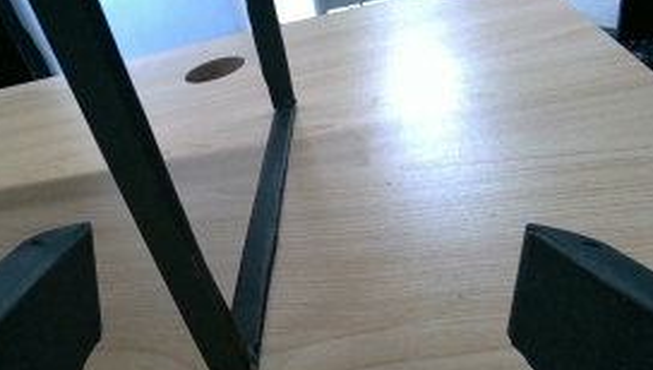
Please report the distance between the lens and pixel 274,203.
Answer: around 23.5cm
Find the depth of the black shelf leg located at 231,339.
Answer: around 14.5cm
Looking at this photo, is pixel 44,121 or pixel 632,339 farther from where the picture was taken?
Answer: pixel 44,121
